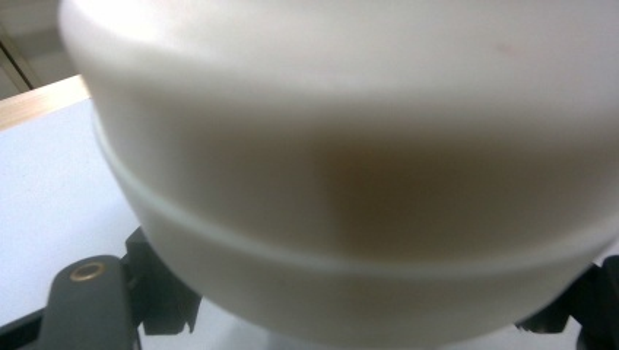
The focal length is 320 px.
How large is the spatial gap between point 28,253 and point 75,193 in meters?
0.04

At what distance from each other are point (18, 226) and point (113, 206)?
4.3 cm

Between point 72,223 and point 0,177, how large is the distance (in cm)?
6.7

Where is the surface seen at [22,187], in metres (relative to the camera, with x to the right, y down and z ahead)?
(-0.157, 0.007, 0.172)

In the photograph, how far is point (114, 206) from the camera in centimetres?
16.2

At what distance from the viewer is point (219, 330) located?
0.12m

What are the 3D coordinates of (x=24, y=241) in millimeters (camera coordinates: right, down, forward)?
(-133, 31, 147)

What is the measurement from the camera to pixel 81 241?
14.7cm

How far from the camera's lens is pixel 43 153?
0.630 ft

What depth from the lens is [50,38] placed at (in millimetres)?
1064

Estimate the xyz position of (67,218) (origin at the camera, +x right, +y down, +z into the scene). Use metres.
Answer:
(-0.121, 0.021, 0.157)

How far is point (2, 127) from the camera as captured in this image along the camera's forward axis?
0.828ft

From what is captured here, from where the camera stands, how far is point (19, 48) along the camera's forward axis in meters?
1.02

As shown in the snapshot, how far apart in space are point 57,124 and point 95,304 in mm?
220

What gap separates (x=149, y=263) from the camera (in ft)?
0.22

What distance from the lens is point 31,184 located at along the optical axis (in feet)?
0.57

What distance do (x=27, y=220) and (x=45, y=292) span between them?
0.05m

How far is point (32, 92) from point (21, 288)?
24.3cm
